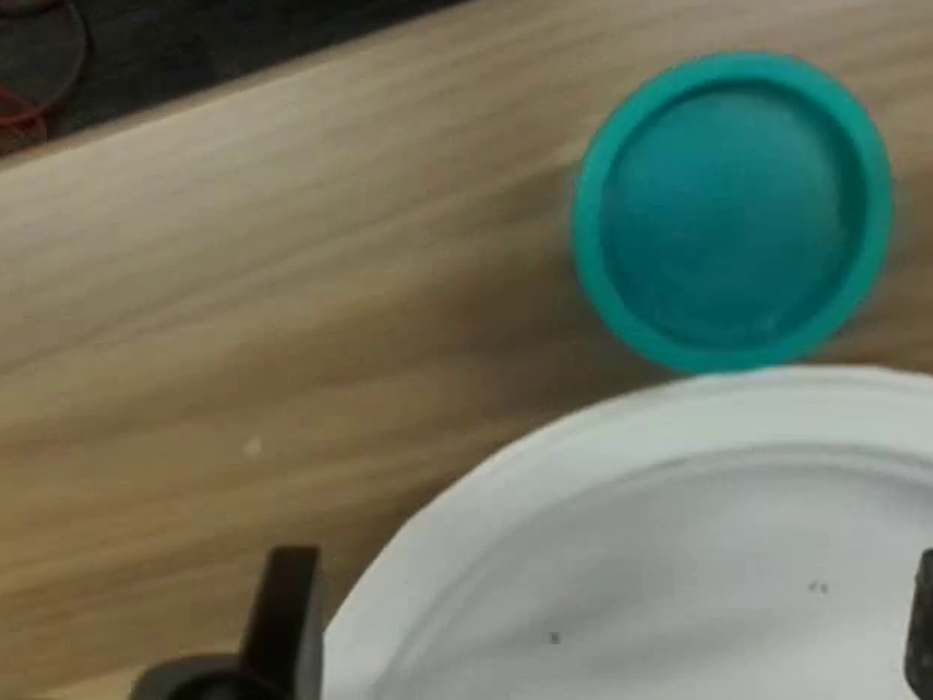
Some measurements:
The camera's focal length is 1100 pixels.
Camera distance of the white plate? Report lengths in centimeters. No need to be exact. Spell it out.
Twenty-five centimetres.
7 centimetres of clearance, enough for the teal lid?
Yes.
